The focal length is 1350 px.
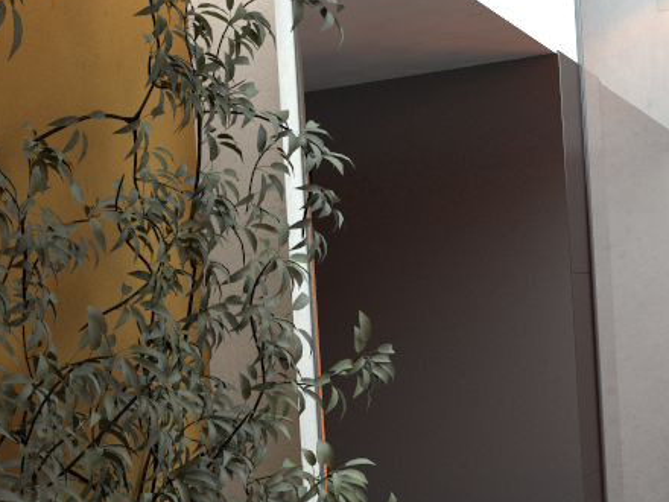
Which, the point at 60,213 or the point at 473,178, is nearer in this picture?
the point at 60,213

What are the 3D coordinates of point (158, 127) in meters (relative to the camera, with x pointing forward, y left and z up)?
(3.42, 0.44, 0.31)

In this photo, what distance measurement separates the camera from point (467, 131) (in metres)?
6.65

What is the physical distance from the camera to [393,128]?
6.79 m

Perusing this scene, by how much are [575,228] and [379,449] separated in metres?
1.42

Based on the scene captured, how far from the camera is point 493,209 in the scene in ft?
21.6

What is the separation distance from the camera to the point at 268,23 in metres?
3.26

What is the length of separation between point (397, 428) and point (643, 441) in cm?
119

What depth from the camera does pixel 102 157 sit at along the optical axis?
3.15 metres

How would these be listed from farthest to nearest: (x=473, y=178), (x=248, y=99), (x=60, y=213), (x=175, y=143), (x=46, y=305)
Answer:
(x=473, y=178) > (x=175, y=143) > (x=248, y=99) > (x=60, y=213) > (x=46, y=305)

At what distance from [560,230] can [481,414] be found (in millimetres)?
943

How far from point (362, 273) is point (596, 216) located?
46.2 inches

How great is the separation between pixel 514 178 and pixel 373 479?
162 centimetres

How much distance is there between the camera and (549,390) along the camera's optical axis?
6.46 meters

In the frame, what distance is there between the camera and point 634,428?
6.79 m

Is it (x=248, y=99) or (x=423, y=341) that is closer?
(x=248, y=99)

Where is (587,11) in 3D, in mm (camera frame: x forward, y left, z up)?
(6947, -1220, 1159)

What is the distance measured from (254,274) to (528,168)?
10.6 ft

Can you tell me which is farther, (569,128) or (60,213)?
(569,128)

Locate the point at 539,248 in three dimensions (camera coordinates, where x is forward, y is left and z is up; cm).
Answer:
(650, -94, 0)

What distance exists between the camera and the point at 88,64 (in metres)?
3.13

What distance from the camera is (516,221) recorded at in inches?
258

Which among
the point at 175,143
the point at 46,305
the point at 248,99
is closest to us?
the point at 46,305
